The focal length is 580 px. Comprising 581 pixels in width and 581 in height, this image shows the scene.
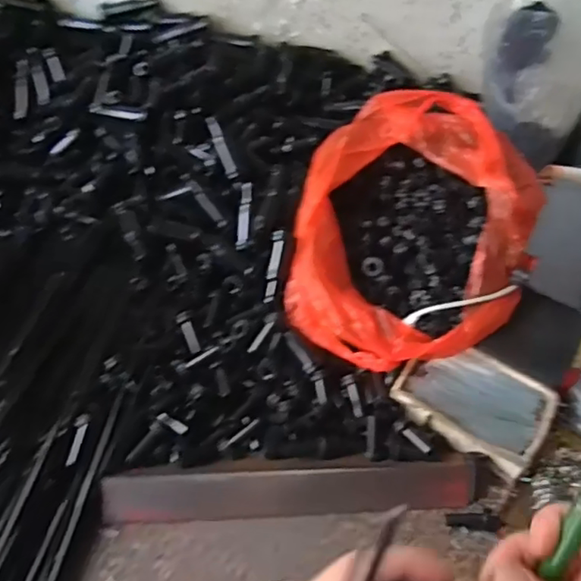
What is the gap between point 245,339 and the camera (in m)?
0.530

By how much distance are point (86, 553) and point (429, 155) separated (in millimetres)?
435

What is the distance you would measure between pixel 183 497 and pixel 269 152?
353 mm

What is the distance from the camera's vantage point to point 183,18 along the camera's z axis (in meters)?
0.741

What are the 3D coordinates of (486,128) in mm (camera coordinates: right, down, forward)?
(191, -156, 543)

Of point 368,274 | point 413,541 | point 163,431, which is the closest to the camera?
point 413,541

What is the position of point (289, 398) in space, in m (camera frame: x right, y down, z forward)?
(0.003, 0.094, 0.512)

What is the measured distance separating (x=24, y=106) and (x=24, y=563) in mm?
500

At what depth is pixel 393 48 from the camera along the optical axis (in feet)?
2.430

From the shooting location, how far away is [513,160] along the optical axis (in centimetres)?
52.6

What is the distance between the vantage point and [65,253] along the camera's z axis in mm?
575

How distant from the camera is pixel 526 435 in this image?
471 mm

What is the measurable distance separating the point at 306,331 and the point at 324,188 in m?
0.135

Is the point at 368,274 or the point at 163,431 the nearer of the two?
the point at 163,431

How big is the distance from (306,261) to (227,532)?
0.234 metres

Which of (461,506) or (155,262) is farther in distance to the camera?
(155,262)

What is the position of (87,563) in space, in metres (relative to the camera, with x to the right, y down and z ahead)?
(-0.144, 0.201, 0.452)

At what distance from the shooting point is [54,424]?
0.488 meters

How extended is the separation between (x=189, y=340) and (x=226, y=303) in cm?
5.6

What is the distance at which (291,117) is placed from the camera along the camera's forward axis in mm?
685

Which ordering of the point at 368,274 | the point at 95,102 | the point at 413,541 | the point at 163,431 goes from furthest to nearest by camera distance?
1. the point at 95,102
2. the point at 368,274
3. the point at 163,431
4. the point at 413,541

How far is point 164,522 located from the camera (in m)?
0.471

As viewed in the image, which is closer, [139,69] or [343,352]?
[343,352]
